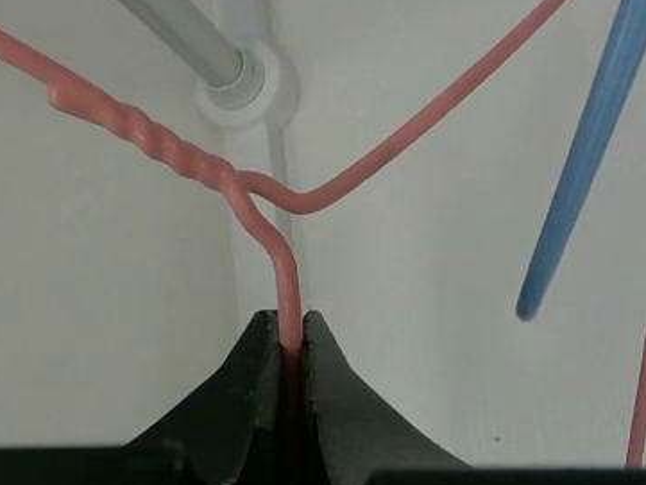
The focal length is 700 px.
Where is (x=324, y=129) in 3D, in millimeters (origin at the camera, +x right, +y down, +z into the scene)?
(1, -65, 407)

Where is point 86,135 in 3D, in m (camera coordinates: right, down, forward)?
(-0.161, -0.073, 0.469)

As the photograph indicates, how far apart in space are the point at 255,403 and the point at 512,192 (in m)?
0.29

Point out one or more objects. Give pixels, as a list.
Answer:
- bare pink hanger (151, 140)
- blue hanger (616, 77)

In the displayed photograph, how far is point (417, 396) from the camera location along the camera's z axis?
0.36 metres

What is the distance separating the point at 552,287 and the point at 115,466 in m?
0.34

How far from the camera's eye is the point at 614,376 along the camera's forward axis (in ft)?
1.09

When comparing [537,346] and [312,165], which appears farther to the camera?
[312,165]

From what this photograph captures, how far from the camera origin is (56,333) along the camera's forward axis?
0.45 meters

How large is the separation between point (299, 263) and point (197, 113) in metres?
0.12

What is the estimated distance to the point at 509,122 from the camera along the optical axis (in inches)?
14.58

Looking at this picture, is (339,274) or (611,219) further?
(339,274)

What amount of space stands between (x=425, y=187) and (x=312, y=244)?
7.0 cm

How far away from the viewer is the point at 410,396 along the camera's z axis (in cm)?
36.2

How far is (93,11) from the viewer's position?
488mm

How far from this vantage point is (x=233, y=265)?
410 millimetres

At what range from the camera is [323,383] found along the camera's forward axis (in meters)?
0.10

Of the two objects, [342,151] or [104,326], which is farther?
[104,326]
